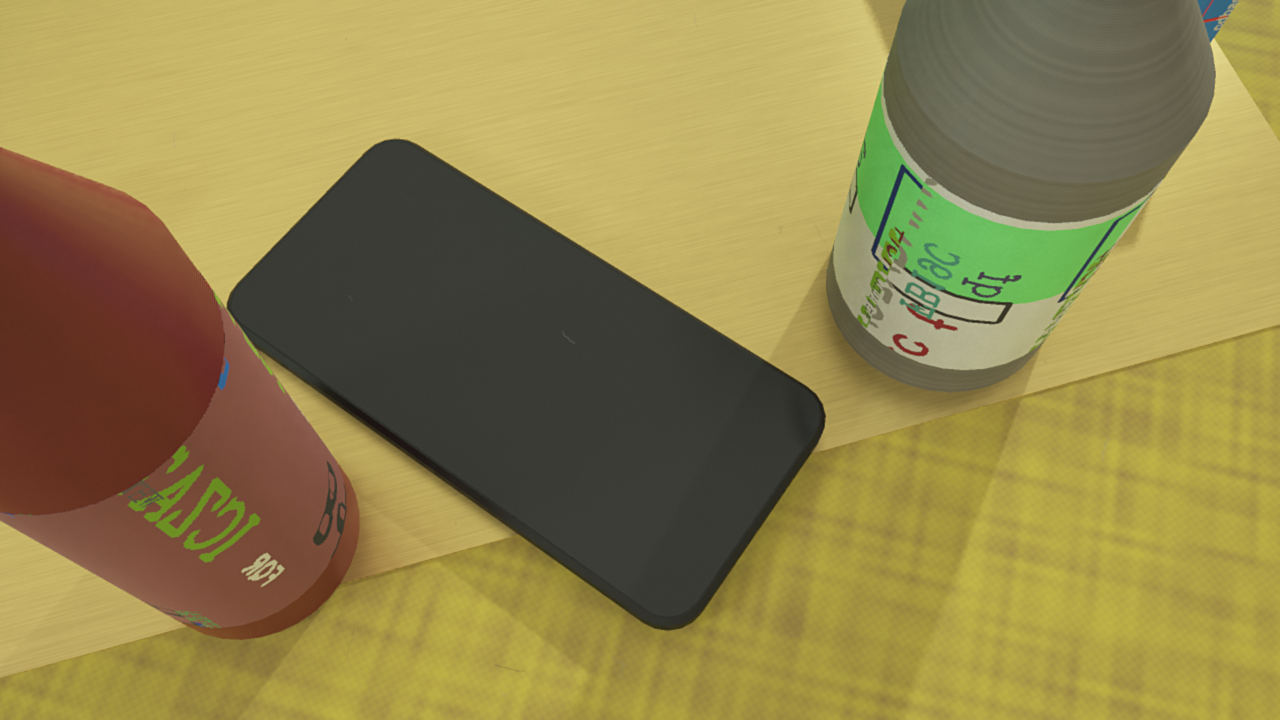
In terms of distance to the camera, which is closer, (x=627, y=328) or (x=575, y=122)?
(x=627, y=328)

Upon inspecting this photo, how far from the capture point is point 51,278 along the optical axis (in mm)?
161

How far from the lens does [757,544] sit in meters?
0.294

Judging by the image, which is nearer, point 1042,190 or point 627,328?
point 1042,190

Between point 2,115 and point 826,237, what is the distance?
25.5 cm

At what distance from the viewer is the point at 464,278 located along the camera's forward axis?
31.7 centimetres

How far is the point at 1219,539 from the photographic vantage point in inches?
11.57

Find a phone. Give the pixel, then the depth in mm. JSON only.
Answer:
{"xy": [533, 378], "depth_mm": 304}

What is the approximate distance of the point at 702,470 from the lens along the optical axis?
0.293 metres

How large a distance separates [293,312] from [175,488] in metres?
0.119

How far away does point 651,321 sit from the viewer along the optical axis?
1.021ft

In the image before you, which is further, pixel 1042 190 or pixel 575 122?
pixel 575 122

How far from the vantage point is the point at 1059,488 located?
0.300 m

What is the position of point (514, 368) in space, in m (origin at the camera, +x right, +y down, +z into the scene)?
(-0.034, 0.002, 0.306)

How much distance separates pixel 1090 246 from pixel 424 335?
0.170 metres

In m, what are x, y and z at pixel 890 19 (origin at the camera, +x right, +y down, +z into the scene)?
(0.081, -0.109, 0.366)

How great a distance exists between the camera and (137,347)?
0.175 meters

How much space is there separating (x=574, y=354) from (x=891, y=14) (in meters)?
0.159
